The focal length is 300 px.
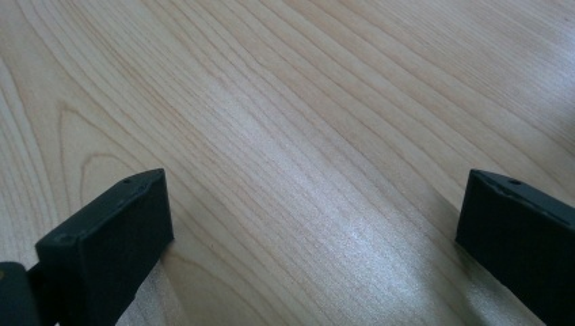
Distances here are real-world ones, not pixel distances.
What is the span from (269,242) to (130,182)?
0.147 ft

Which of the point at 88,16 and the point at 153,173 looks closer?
the point at 153,173

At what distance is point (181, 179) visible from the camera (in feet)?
0.345

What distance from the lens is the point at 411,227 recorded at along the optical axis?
0.319 ft

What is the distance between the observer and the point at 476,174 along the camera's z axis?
76 millimetres

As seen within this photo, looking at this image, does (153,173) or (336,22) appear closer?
(153,173)

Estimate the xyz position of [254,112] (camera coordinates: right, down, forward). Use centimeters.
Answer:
(-1.3, -2.0, 11.8)

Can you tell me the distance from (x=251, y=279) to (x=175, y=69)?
3.66 inches

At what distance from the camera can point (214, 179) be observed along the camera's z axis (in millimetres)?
105

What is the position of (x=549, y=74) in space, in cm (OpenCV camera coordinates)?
(11.3, -3.8, 12.6)

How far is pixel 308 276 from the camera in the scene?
9.1 centimetres

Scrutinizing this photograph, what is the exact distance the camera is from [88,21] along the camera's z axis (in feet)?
0.469

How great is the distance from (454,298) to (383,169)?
46 millimetres

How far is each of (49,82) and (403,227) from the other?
15.4 cm

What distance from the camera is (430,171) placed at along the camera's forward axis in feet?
0.349

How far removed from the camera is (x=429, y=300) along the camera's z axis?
0.287 ft

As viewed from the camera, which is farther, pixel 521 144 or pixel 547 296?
pixel 521 144

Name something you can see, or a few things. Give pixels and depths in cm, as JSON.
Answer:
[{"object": "bare bench", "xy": [285, 136], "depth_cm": 11.3}]
